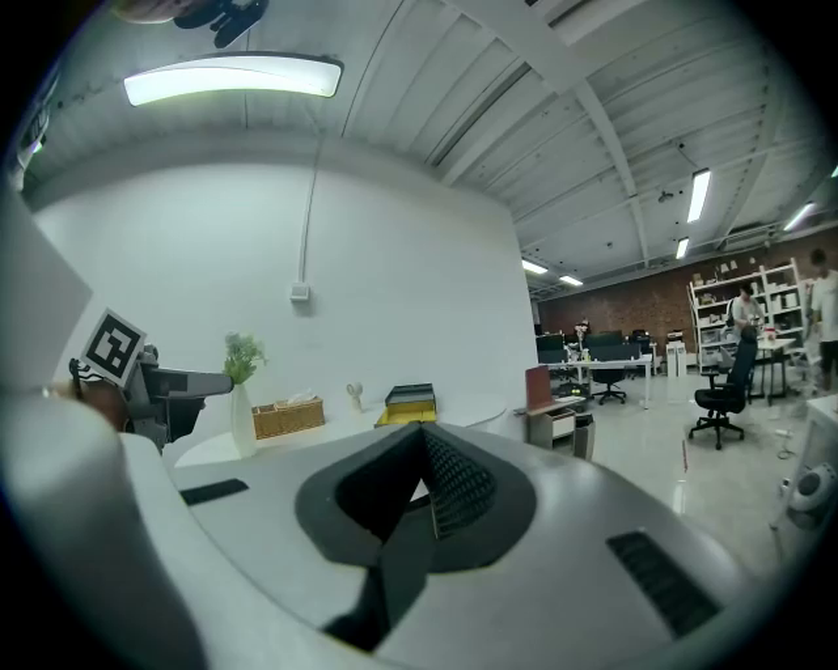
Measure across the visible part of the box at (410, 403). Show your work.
Real size: about 20.6 cm
Endpoints: (385, 406), (434, 401)
Apparent size = sqrt((434 - 385)^2 + (406 - 401)^2) = 49 px
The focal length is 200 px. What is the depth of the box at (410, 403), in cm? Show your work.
Distance from the camera = focal length * real size / apparent size = 200 * 20.6 / 49 = 84.1 cm
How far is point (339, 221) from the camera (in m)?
1.052
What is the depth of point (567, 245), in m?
2.989
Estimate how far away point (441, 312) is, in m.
1.320
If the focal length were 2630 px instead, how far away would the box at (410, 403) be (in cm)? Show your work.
Distance from the camera = focal length * real size / apparent size = 2630 * 20.6 / 49 = 1105.7 cm
